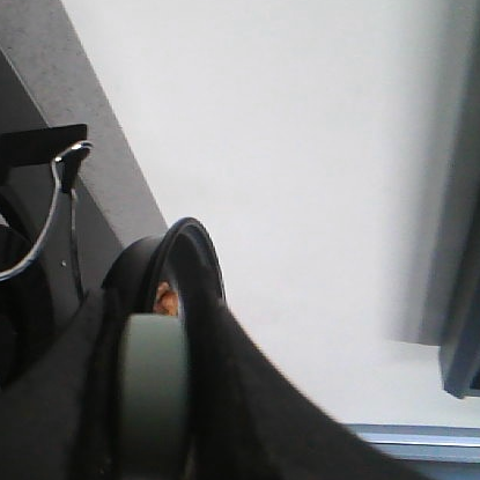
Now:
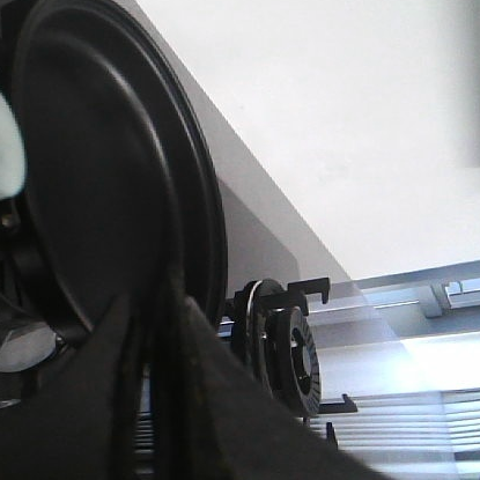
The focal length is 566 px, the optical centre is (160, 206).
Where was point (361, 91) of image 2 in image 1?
[308, 250]
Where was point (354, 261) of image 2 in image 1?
hidden
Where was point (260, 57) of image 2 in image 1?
[224, 197]
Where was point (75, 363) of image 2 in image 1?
on the gripper
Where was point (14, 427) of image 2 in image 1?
on the gripper
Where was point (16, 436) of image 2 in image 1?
on the gripper
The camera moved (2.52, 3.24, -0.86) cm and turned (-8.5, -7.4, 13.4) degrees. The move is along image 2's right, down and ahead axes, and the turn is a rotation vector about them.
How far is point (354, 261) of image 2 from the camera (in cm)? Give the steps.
Same point in image 1: hidden, so can't triangulate
Depth by eye ≈ 109.8 cm
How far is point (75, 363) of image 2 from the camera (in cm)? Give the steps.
Same point in image 1: it moves with the camera, so can't triangulate
Depth by eye ≈ 8.9 cm
